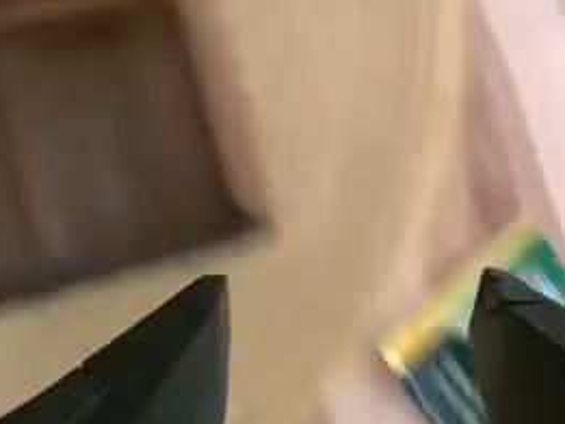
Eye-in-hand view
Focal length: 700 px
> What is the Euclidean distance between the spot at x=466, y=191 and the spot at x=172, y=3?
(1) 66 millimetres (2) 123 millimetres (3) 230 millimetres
2
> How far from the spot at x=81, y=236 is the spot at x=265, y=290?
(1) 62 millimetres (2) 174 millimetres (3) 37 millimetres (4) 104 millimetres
1
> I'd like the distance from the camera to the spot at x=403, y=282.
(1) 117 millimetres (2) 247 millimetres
2
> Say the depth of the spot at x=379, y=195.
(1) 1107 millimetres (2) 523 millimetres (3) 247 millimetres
3
